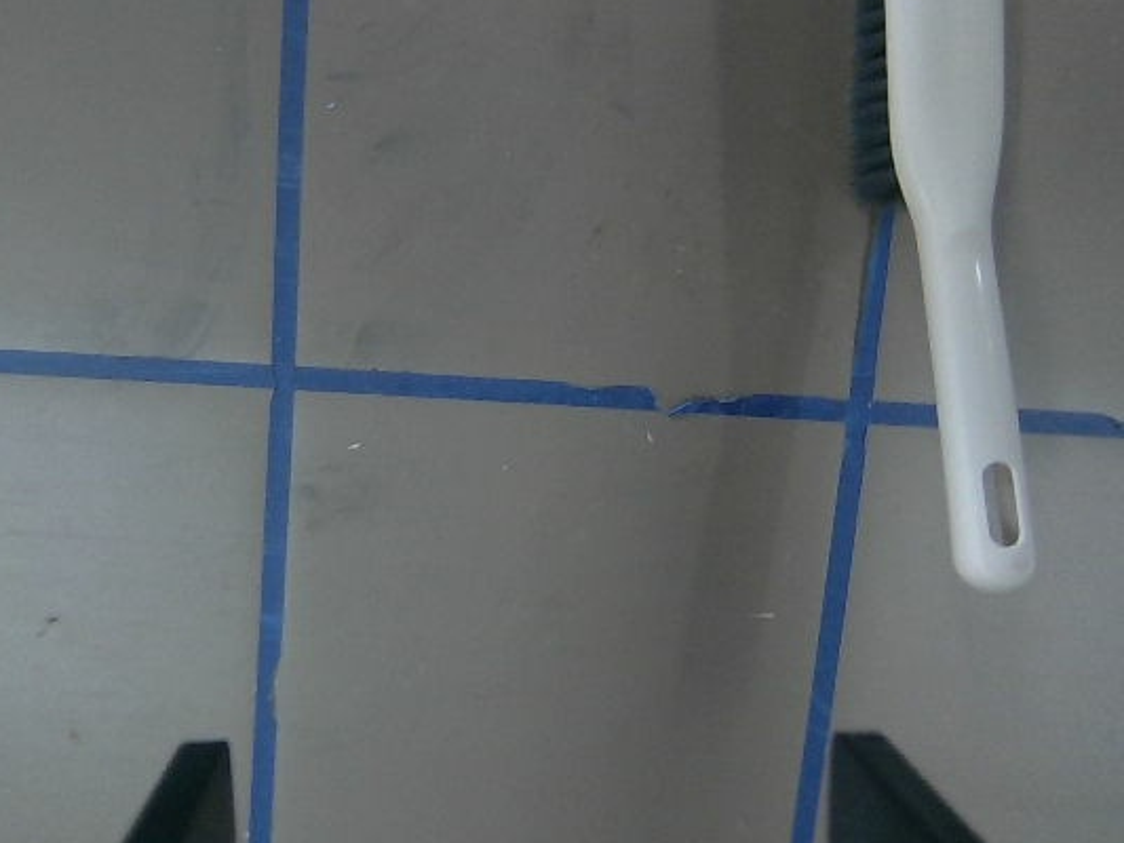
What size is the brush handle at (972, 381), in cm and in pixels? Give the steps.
Actual size ≈ 12.2 cm
Edges: (953, 229), (998, 589)
Apparent size = sqrt((998 - 953)^2 + (589 - 229)^2) = 363 px
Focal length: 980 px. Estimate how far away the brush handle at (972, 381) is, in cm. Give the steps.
Distance from the camera = focal length * actual size / apparent size = 980 * 12.2 / 363 = 32.9 cm
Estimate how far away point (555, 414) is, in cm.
40.3
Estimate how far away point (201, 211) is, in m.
0.390
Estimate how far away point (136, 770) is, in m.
0.425
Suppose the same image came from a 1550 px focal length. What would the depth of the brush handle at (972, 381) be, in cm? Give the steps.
Distance from the camera = focal length * actual size / apparent size = 1550 * 12.2 / 363 = 52.1 cm
